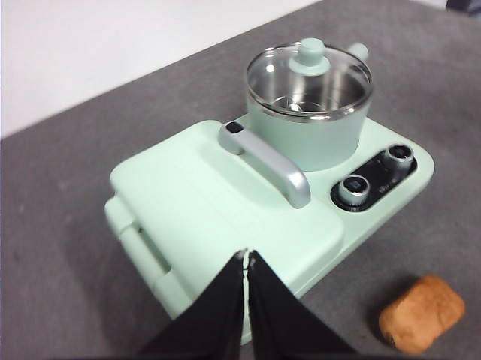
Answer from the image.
Question: How far is the flat griddle cover at <189, 203> from me, looking through this camera (cm)? Number only.
Answer: 37.7

Question: Is the gripper pointing at the flat griddle cover at <189, 203> tightly enough, meaning within 5 centimetres?
Answer: No.

